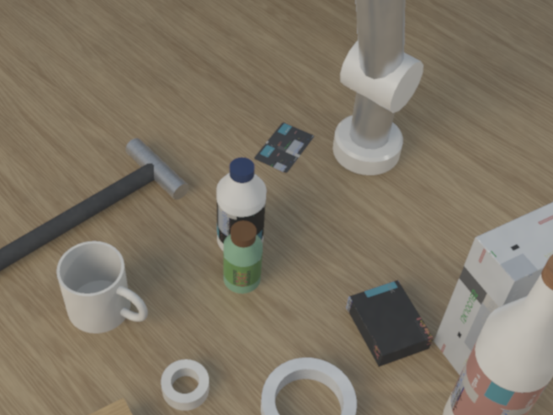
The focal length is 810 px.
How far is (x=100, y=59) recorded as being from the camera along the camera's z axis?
4.143 ft

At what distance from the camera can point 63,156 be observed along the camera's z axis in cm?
112.9

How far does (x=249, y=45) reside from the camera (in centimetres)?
130.0

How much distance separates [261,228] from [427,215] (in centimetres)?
23.6

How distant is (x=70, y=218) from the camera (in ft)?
3.379

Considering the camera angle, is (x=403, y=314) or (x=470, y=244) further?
(x=470, y=244)

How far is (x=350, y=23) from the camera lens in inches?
53.11

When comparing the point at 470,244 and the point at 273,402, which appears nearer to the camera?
the point at 273,402

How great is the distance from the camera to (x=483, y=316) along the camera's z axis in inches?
33.51

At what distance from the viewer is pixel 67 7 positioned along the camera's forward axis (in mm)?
1342

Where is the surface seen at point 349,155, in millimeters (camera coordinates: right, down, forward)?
(101, -72, 1114)

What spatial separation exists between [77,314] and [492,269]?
0.465 metres

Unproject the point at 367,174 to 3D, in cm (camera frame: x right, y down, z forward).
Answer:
(12.7, -4.6, 112.9)

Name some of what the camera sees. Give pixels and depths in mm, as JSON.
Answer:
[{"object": "bottle", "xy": [240, 199], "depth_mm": 954}, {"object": "box", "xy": [523, 258], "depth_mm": 796}, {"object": "hammer", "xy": [73, 216], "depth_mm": 1032}, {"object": "card", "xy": [284, 147], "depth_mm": 1159}]

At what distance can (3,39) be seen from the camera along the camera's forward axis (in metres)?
1.282

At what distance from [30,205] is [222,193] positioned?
0.286 metres

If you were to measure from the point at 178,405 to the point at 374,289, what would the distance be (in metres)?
0.271
